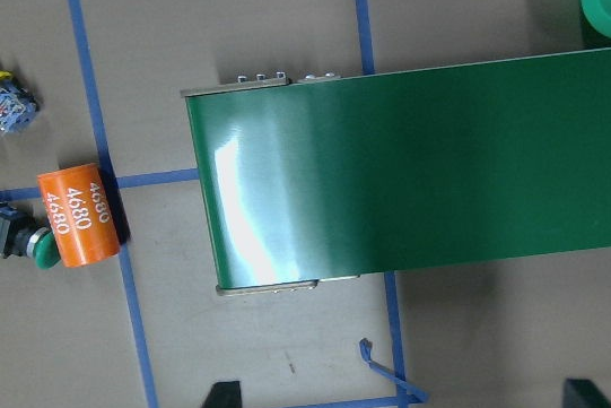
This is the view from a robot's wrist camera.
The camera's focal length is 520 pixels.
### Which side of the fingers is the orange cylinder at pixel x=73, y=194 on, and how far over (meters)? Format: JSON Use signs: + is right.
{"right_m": -0.248}

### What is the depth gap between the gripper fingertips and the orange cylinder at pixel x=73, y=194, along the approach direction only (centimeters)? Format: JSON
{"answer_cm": 26.8}

